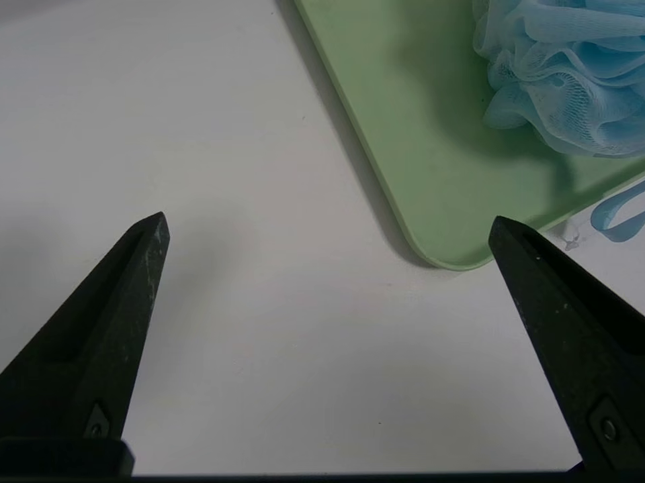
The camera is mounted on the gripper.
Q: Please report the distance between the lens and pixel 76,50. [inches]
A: Approx. 8.5in.
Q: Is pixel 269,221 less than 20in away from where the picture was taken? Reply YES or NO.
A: YES.
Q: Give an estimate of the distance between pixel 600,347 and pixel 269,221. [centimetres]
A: Approx. 17.5cm.
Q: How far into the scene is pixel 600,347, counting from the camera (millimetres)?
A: Approx. 81mm.
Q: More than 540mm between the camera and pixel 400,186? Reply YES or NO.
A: NO.
